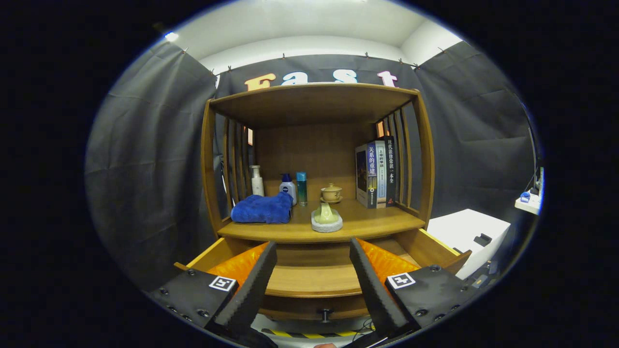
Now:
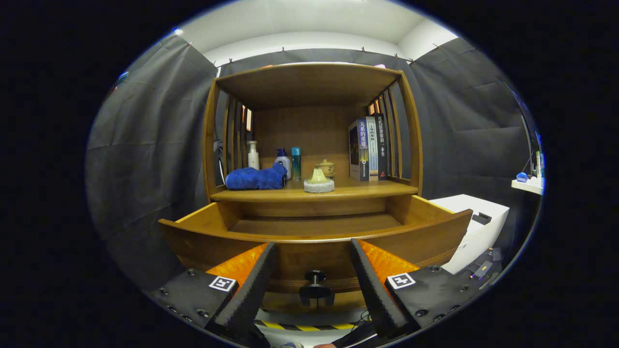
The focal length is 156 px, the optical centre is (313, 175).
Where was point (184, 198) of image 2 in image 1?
[189, 216]
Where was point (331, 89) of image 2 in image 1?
[337, 109]
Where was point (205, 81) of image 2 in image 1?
[203, 92]
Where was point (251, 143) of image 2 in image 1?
[254, 167]
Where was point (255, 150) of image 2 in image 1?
[258, 175]
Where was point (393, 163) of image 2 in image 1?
[402, 189]
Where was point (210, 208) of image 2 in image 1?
[218, 245]
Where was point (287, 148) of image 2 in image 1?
[292, 172]
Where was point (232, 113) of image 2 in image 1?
[231, 137]
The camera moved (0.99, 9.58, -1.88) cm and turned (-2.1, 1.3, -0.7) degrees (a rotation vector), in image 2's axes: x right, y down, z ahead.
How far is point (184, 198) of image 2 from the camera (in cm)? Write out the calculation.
Match in image 1: (189, 216)
Lens distortion: too large to triangulate
Depth: about 72.6 cm
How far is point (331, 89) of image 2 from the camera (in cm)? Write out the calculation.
Match in image 1: (337, 109)
Lens distortion: too large to triangulate
Depth: about 49.5 cm
